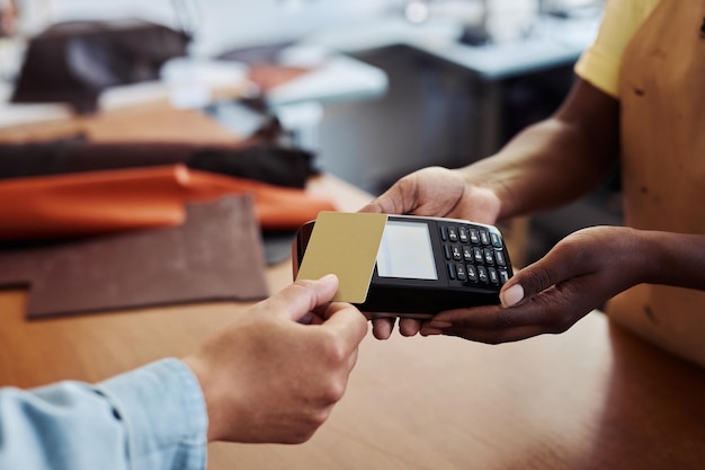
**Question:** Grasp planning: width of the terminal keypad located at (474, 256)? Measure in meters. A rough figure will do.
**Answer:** 0.05

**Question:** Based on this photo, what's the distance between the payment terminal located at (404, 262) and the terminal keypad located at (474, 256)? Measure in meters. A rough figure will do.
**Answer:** 0.06

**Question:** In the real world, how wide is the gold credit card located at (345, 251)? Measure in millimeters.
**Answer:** 69

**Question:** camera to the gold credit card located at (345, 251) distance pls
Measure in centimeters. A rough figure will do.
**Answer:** 93

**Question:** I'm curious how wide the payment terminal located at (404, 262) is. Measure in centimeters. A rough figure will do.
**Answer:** 8

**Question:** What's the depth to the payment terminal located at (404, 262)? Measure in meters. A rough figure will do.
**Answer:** 0.94

